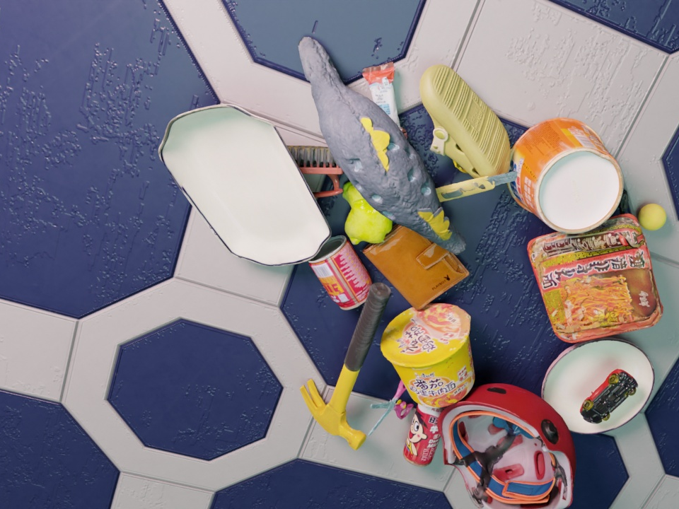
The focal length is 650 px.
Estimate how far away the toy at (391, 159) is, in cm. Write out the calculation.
Opposite edges: (303, 37), (455, 254)
Actual size: about 34.2 cm
Size in the image = sqrt((455 - 303)^2 + (254 - 37)^2) = 265 px
Depth = focal length * actual size / size in the image = 650 * 34.2 / 265 = 83.9 cm
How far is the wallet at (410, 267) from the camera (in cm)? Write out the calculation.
Opposite edges: (389, 233), (444, 292)
Actual size: about 12.2 cm
Size in the image = sqrt((444 - 389)^2 + (292 - 233)^2) = 81 px
Depth = focal length * actual size / size in the image = 650 * 12.2 / 81 = 97.9 cm
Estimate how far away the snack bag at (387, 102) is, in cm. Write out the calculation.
Opposite edges: (391, 62), (404, 135)
Actual size: about 10.0 cm
Size in the image = sqrt((404 - 391)^2 + (135 - 62)^2) = 74 px
Depth = focal length * actual size / size in the image = 650 * 10.0 / 74 = 87.8 cm
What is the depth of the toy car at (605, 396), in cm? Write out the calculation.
Opposite edges: (585, 420), (630, 375)
Actual size: about 10.5 cm
Size in the image = sqrt((630 - 585)^2 + (420 - 375)^2) = 64 px
Depth = focal length * actual size / size in the image = 650 * 10.5 / 64 = 106.6 cm
